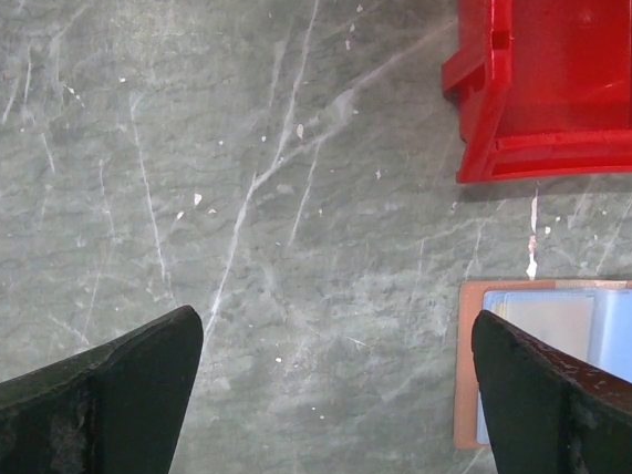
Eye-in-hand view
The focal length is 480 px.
Prompt: Give the lateral move that would center the gripper on the card holder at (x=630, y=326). Give it in cm.
Response: That's 16.7 centimeters to the right.

Prompt: How far forward must the end effector still travel before its fingertips come level with the card holder? Give it in cm.
Response: 6.6 centimeters or so.

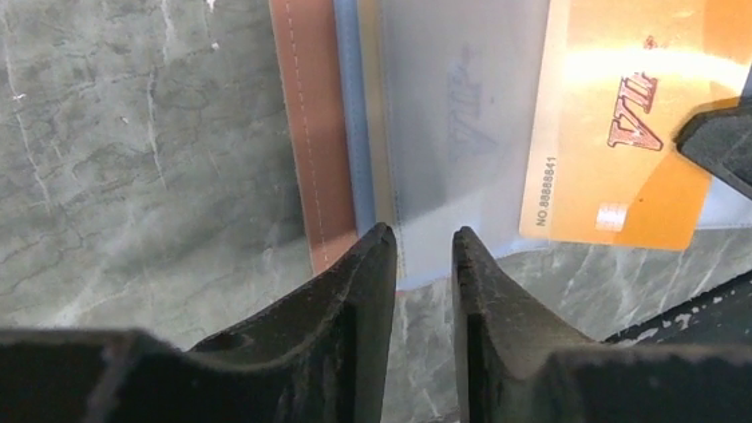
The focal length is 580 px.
Prompt: Give the lateral move that would center the gripper on the yellow-orange card at (x=653, y=30). Give it in cm.
Response: That's 6.0 centimeters to the right.

Prompt: How far forward must the end effector still travel before its fingertips come level with the yellow-orange card at (x=653, y=30)? Give it in cm.
Response: 4.1 centimeters or so.

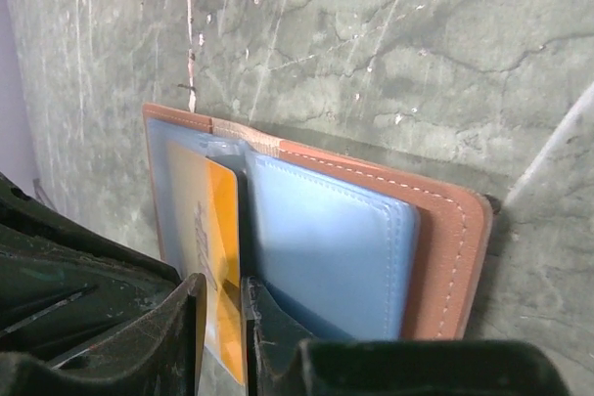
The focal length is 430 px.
Prompt: Give the lateral move that would center the gripper on the yellow-orange credit card. Give it in cm.
Response: That's 0.6 centimeters to the left.

Prompt: How far forward must the end effector still travel before its fingertips come level with the yellow-orange credit card? Give it in cm.
Response: 2.6 centimeters or so.

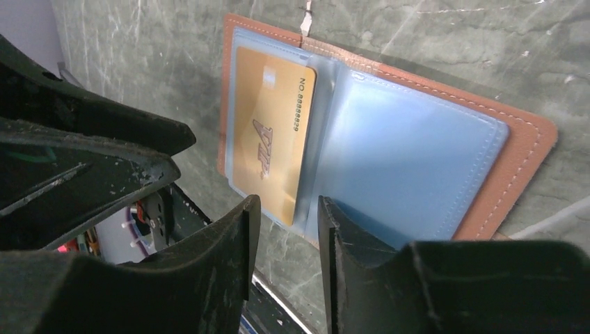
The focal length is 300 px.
Prompt: Give the lateral move that would center the gripper on the card holder at (x=404, y=140). Give it in cm.
Response: That's 4.4 centimeters to the right.

Prompt: How far forward must the end effector still travel before its fingertips come level with the yellow-orange VIP credit card? Give it in cm.
Response: 4.0 centimeters or so.

